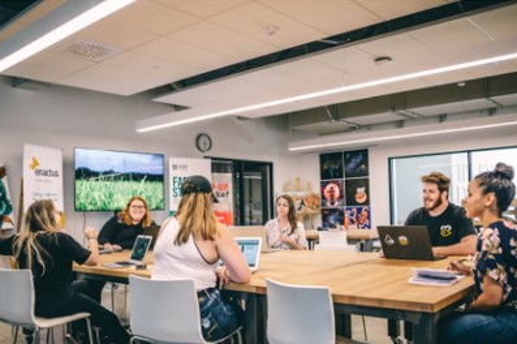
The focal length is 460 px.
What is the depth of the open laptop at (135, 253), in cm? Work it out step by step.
Edge pixels: (151, 235), (123, 266)
Real size ≈ 29.9 cm
Size in pixels = sqrt((151 - 123)^2 + (266 - 235)^2) = 42 px
Distance from the camera = focal length * real size / size in pixels = 460 * 29.9 / 42 = 327.5 cm
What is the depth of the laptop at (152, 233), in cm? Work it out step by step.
Edge pixels: (157, 225), (149, 249)
Real size ≈ 24.5 cm
Size in pixels = sqrt((157 - 149)^2 + (249 - 225)^2) = 25 px
Distance from the camera = focal length * real size / size in pixels = 460 * 24.5 / 25 = 450.8 cm
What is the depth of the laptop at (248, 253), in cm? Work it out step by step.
Edge pixels: (236, 237), (255, 271)
Real size ≈ 24.4 cm
Size in pixels = sqrt((255 - 236)^2 + (271 - 237)^2) = 39 px
Distance from the camera = focal length * real size / size in pixels = 460 * 24.4 / 39 = 287.8 cm
